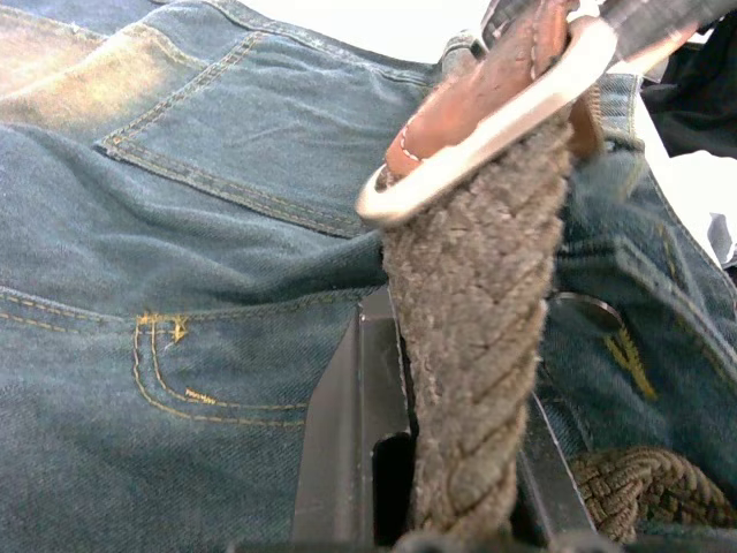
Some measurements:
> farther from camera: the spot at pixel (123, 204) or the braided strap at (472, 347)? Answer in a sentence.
Of the spot at pixel (123, 204) and the braided strap at (472, 347), the one with the larger depth is the spot at pixel (123, 204).
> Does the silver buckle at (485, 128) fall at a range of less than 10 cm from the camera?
Yes
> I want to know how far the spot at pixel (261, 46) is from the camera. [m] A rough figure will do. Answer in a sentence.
Looking through the camera, the spot at pixel (261, 46) is about 0.28 m away.
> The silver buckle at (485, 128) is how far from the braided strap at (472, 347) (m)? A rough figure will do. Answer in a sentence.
The distance of the braided strap at (472, 347) from the silver buckle at (485, 128) is about 0.03 m.
